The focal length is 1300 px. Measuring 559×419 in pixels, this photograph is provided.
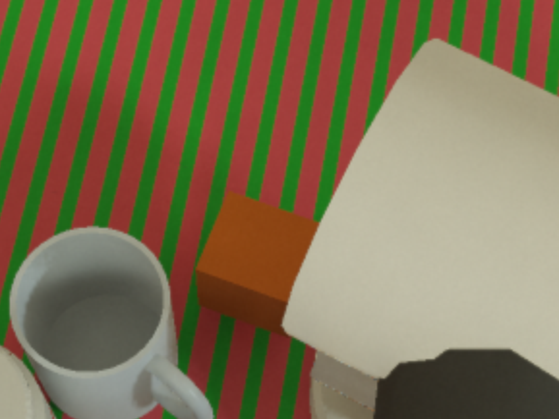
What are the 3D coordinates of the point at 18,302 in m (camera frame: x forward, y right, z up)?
(0.617, -0.125, -0.044)

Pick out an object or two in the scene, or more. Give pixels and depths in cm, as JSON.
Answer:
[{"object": "mug", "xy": [101, 325], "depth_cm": 70.3}, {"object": "block", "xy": [252, 261], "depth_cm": 66.3}]

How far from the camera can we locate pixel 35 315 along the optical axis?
0.66 m

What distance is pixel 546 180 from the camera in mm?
360

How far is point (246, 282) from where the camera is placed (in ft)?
2.16

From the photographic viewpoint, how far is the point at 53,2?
785 mm

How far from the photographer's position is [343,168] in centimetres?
74.9

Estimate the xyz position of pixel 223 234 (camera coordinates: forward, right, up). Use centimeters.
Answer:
(66.8, -2.9, -1.3)

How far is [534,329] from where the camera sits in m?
0.35

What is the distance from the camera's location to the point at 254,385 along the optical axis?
0.70 metres

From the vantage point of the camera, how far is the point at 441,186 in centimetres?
35.8
